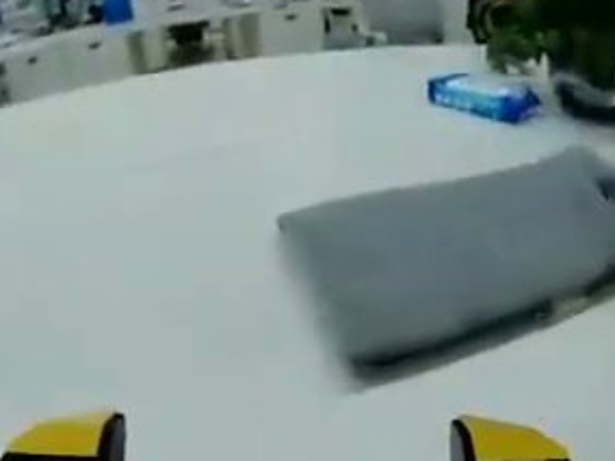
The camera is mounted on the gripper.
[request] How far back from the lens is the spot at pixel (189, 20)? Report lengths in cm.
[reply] 276.3 centimeters.
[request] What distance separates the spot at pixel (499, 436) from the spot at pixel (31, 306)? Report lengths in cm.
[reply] 33.8 centimeters.
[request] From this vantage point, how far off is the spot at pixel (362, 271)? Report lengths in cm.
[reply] 31.7 centimeters.
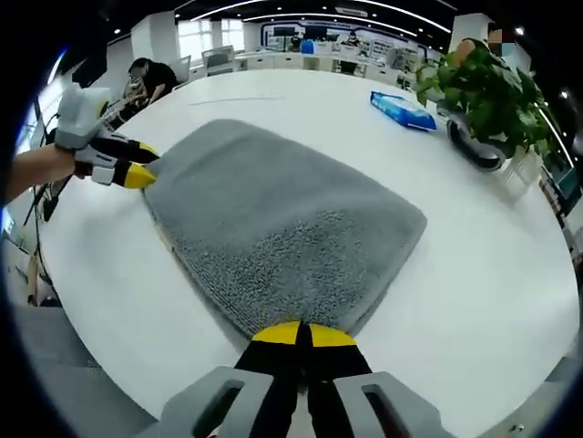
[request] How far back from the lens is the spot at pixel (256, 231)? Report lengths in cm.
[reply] 14.3 centimeters.
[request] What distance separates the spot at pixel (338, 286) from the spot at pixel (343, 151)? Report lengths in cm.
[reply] 19.7 centimeters.
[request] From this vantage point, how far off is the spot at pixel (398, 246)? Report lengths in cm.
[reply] 13.7 centimeters.
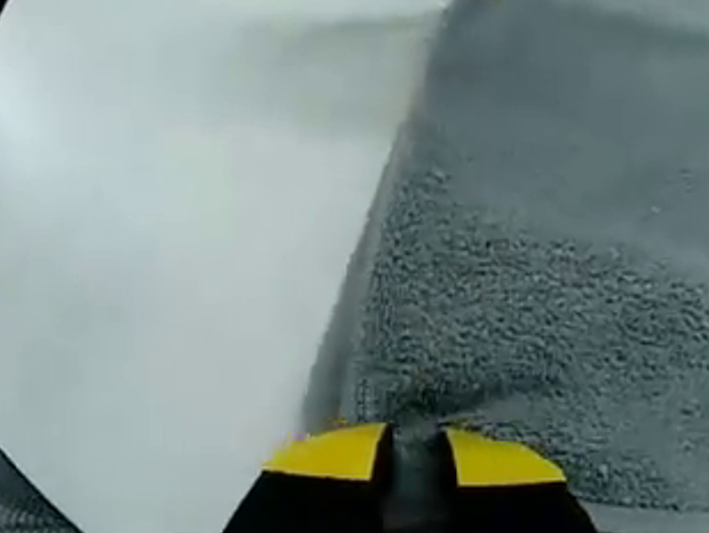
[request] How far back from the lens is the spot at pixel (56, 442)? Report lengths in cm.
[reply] 15.5 centimeters.
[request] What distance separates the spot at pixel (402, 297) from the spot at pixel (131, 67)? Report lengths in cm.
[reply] 26.6 centimeters.
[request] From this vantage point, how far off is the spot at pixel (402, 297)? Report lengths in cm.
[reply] 13.3 centimeters.
